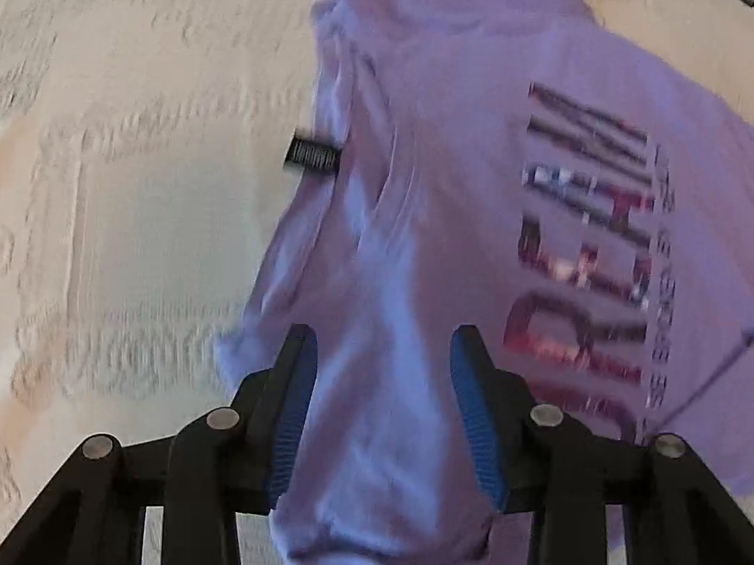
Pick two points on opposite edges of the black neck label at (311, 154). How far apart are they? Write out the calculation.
Real size ≈ 2.6 cm
Opposite edges: (288, 148), (340, 162)
Size in the image = √((340 - 288)² + (162 - 148)²) = 54 px
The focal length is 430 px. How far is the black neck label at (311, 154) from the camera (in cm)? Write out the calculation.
Depth = focal length · real size / size in the image = 430 · 2.6 / 54 = 20.7 cm
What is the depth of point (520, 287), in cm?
19.6
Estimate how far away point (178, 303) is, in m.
0.178
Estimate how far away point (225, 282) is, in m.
0.184
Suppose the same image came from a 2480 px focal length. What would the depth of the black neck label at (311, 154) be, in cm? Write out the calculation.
Depth = focal length · real size / size in the image = 2480 · 2.6 / 54 = 119.4 cm
